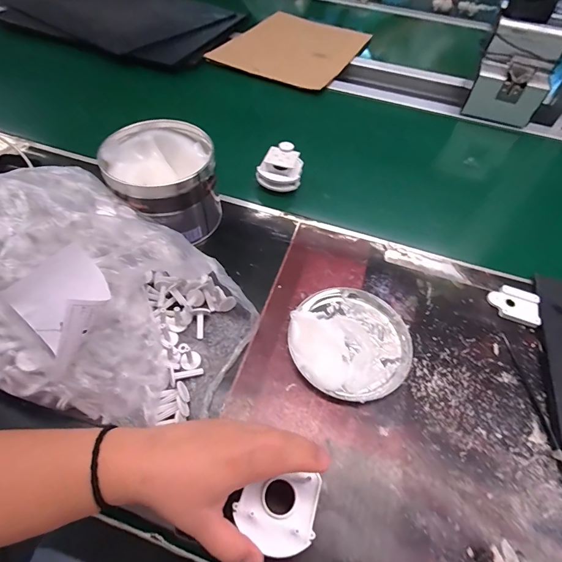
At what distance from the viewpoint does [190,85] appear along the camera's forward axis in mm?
827

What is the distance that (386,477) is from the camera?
30.9 cm

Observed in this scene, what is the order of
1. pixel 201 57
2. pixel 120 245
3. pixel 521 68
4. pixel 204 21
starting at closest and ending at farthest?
pixel 120 245 → pixel 521 68 → pixel 201 57 → pixel 204 21

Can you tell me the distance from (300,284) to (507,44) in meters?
0.615

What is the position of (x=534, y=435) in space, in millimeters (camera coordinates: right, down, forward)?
(241, 147, 335)

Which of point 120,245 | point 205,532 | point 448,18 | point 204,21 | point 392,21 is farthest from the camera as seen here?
point 392,21

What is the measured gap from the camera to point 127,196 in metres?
0.386

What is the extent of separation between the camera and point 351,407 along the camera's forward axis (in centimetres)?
34.3

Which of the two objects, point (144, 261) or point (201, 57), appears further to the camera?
point (201, 57)

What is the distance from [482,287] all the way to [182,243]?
36.4 cm

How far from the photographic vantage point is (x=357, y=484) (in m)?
0.305

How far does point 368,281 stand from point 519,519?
0.852 feet

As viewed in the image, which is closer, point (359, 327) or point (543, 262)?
point (359, 327)

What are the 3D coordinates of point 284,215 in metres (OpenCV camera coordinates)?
(0.006, -0.091, 0.492)

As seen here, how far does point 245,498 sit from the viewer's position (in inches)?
10.62

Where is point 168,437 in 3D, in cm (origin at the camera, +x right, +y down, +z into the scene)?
(-8.6, 12.0, 26.9)

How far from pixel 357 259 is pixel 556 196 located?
59.5cm

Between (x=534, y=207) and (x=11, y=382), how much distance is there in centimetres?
97.4

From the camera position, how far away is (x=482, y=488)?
1.007 feet

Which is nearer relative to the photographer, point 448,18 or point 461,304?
point 461,304

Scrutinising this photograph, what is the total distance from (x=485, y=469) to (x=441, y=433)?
1.74 inches

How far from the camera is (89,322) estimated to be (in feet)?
0.952

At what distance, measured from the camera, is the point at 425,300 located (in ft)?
1.388
